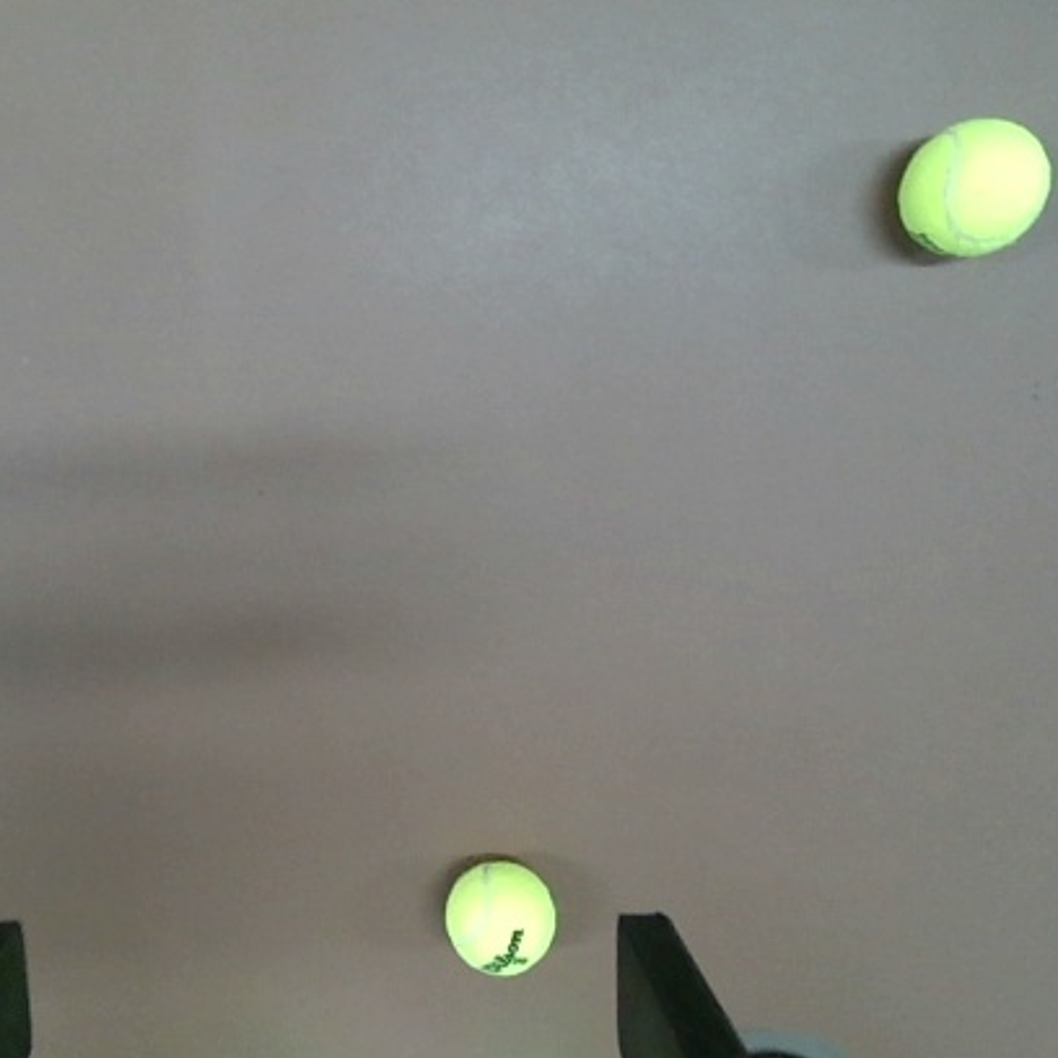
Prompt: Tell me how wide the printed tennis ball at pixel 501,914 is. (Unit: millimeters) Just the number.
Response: 65

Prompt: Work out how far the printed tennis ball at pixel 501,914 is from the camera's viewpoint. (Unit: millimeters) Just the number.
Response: 605

